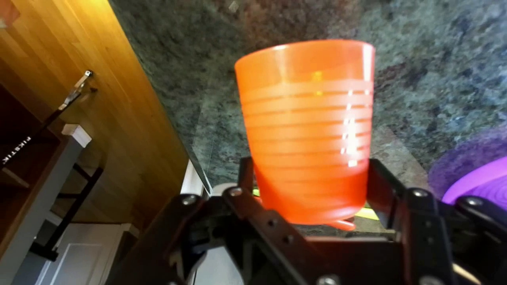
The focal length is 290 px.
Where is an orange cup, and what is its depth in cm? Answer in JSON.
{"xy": [305, 80], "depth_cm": 12.3}
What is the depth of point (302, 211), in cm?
14.2
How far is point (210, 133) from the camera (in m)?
0.261
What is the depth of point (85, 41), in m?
1.334
